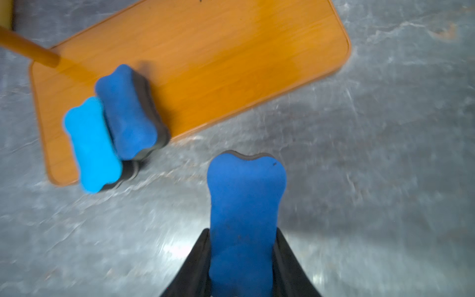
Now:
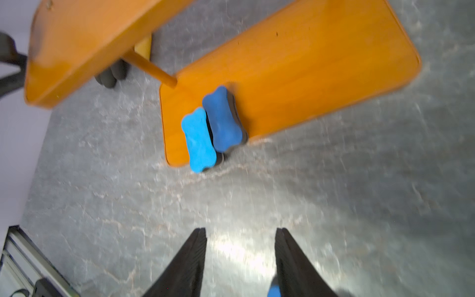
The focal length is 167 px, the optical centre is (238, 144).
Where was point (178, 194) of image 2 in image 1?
[76, 224]
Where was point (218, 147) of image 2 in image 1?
[123, 153]
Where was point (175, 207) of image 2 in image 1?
[72, 242]
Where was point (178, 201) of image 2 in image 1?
[77, 232]
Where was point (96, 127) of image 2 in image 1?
out of view
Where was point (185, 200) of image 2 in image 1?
[88, 230]
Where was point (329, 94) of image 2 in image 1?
[264, 79]
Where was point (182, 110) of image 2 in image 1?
[72, 101]
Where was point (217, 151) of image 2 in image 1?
[123, 159]
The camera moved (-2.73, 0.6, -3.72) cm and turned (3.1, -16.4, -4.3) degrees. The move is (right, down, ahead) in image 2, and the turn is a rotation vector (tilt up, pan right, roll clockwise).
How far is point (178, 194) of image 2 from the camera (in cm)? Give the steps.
In image 1: (76, 224)
Lens distortion: small, but non-square pixels can throw off triangulation
Depth by eye ≈ 23.5 cm
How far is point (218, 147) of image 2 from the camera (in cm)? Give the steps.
In image 1: (123, 153)
Lens distortion: small
With the camera's turn undone = (123, 153) rotated by (-3.1, 16.4, 4.3) degrees = (182, 154)
Disparity in x = 182 - 218 = -36 px
Pixels from centre = 182 - 238 = -56 px
Depth = (focal length · move right - pixels from centre · move ahead) / disparity = (167 · (-2.73) - (-56) · (-3.72)) / (-36) = (-455.91 - 208.32) / (-36) = -664.23 / (-36) = 18.5 cm
